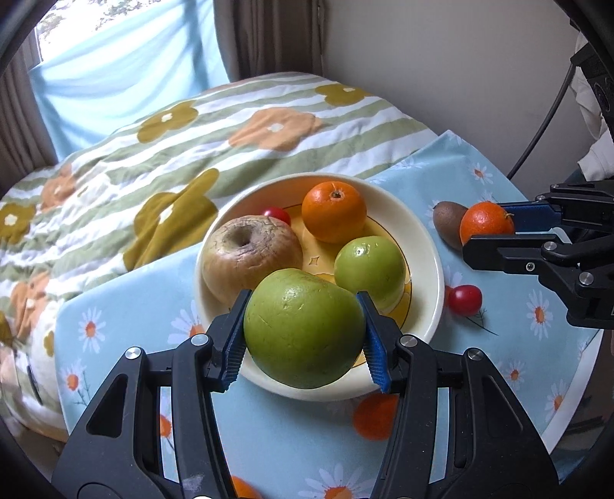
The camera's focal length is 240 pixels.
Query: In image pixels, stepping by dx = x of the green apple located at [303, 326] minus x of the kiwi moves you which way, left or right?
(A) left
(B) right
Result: (A)
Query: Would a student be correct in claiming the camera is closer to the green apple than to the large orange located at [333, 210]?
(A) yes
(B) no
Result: (A)
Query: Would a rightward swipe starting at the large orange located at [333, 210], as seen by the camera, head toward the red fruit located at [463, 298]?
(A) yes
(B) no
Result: (A)
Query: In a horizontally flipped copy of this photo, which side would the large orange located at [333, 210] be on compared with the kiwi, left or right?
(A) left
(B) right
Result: (B)
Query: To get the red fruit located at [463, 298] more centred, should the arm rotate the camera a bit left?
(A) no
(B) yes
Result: (A)
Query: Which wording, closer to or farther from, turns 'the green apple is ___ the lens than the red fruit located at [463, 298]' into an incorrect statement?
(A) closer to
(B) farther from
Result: (B)
